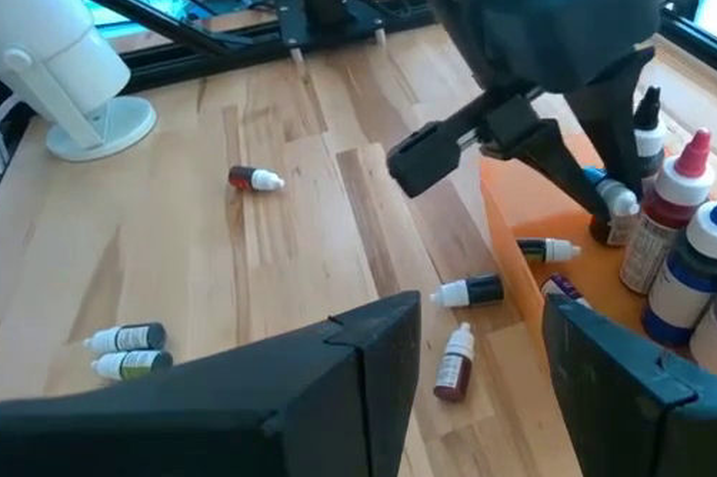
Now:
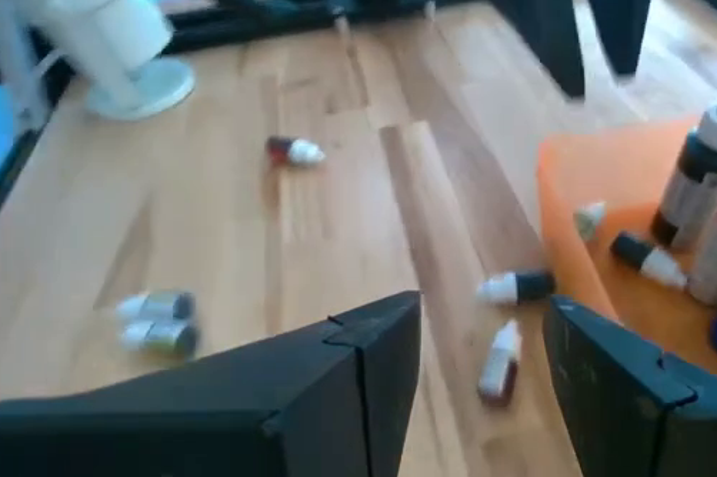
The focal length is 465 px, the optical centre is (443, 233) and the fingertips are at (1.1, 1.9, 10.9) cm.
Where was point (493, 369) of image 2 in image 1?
[448, 368]
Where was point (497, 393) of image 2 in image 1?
[453, 389]
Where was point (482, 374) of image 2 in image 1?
[438, 373]
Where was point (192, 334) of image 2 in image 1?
[164, 362]
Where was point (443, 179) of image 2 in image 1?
[398, 197]
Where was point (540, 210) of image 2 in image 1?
[487, 221]
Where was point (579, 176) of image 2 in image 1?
[519, 188]
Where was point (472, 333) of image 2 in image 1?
[429, 337]
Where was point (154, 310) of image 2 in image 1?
[126, 342]
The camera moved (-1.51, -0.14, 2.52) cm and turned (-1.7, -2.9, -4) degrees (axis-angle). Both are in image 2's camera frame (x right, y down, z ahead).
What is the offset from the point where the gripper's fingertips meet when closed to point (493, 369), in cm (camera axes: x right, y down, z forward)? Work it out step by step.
In image 1: (448, 368)
Lens distortion: small
With the camera's turn undone = (448, 368) rotated by (1.7, 2.9, 4) degrees = (463, 354)
Shift in x = 463 - 493 = -30 px
Pixels from centre = 463 - 443 = 20 px
Depth = (focal length × move right - pixels from centre × move ahead) / shift = (465 × (-1.51) - 20 × 2.52) / (-30) = (-702.15 - 50.4) / (-30) = -752.55 / (-30) = 25.1 cm
Right of the camera = (x - centre x) × depth / focal length = (493 - 443) × 25.1 / 465 = 2.7 cm
Down from the camera = (y - centre y) × depth / focal length = (369 - 233) × 25.1 / 465 = 7.3 cm
Offset = (right, down, depth) - fingertips = (2.7, 7.3, 25.1) - (1.1, 1.9, 10.9) = (1.6, 5.4, 14.2) cm
Between the fingers? no
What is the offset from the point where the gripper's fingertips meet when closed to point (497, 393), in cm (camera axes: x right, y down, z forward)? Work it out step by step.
In image 1: (453, 389)
Lens distortion: small
With the camera's turn undone = (453, 389) rotated by (1.7, 2.9, 4) degrees = (466, 375)
Shift in x = 466 - 497 = -31 px
Pixels from centre = 466 - 443 = 23 px
Depth = (focal length × move right - pixels from centre × move ahead) / shift = (465 × (-1.51) - 23 × 2.52) / (-31) = (-702.15 - 57.96) / (-31) = -760.11 / (-31) = 24.5 cm
Right of the camera = (x - centre x) × depth / focal length = (497 - 443) × 24.5 / 465 = 2.8 cm
Down from the camera = (y - centre y) × depth / focal length = (393 - 233) × 24.5 / 465 = 8.4 cm
Offset = (right, down, depth) - fingertips = (2.8, 8.4, 24.5) - (1.1, 1.9, 10.9) = (1.7, 6.5, 13.6) cm
Between the fingers? no
